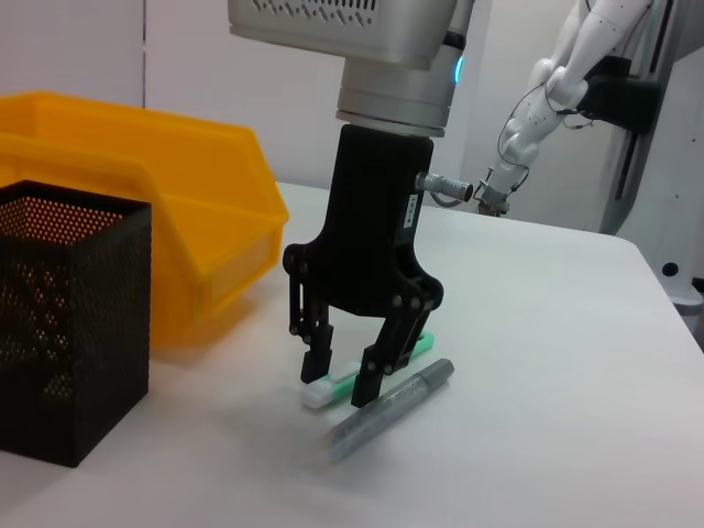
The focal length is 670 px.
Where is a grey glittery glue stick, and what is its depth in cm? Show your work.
Position in the image: (391, 413)
Edge pixels: (380, 396), (397, 420)
Span in pixels = sqrt((397 - 380)**2 + (420 - 396)**2) = 29 px
Real span ~ 1.6 cm
Depth = focal length * real span / span in pixels = 670 * 1.6 / 29 = 37.0 cm
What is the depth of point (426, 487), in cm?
32.4
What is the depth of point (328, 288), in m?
0.329
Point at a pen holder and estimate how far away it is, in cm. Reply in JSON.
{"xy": [66, 319], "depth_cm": 28.2}
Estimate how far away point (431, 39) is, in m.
0.263
